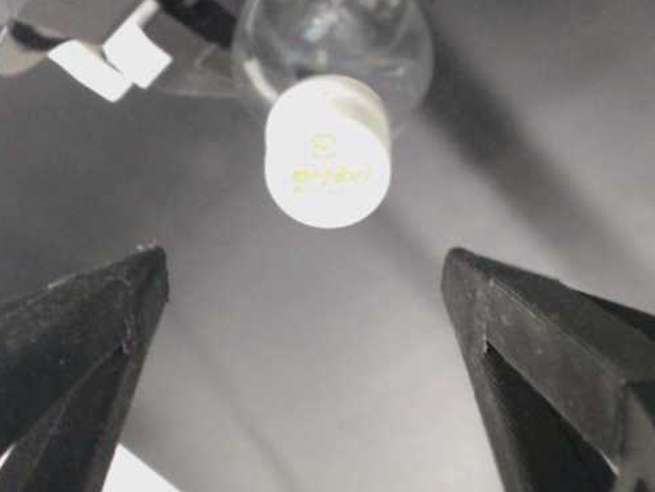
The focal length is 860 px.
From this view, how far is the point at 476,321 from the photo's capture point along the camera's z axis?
5.43 inches

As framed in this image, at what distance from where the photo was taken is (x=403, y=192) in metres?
0.410

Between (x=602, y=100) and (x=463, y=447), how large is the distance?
20.9 cm

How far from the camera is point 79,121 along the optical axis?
405 mm

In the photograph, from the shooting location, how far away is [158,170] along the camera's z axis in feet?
1.359

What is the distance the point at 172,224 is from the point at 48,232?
2.59 inches

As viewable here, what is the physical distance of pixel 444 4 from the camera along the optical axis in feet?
1.198

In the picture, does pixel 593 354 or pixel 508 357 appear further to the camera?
pixel 508 357

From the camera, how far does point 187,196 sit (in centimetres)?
42.0

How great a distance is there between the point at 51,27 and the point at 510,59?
9.16 inches

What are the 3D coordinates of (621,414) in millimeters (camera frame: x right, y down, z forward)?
(29, 17, 88)

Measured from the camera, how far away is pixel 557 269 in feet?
1.389

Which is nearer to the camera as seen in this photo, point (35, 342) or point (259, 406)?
point (35, 342)

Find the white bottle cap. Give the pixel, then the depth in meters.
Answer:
(327,154), 0.198 meters

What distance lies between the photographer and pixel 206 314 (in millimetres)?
454

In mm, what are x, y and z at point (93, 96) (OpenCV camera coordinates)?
(-109, -70, 398)

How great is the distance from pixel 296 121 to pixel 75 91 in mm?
236

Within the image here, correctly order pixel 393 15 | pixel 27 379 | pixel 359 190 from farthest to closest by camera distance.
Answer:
pixel 393 15, pixel 359 190, pixel 27 379
